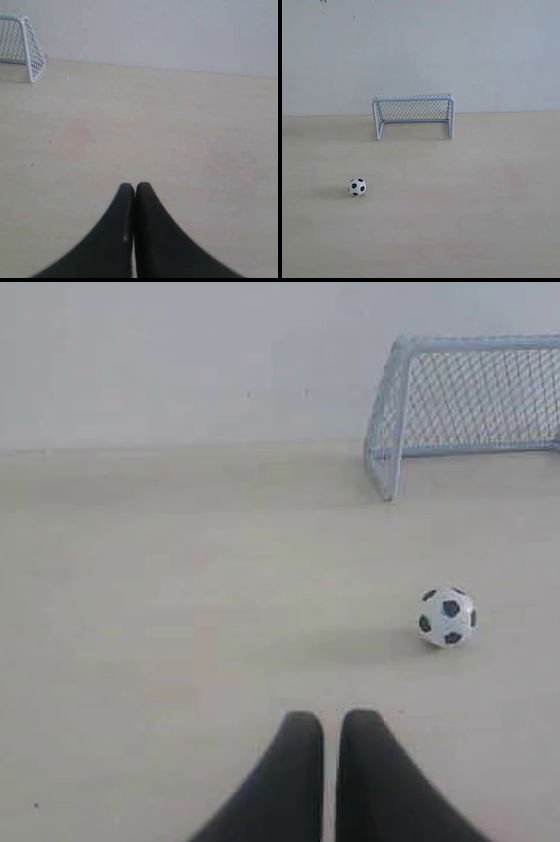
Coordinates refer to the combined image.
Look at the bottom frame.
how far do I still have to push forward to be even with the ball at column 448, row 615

Approx. 281 mm.

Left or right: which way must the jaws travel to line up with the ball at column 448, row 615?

Easy: right.

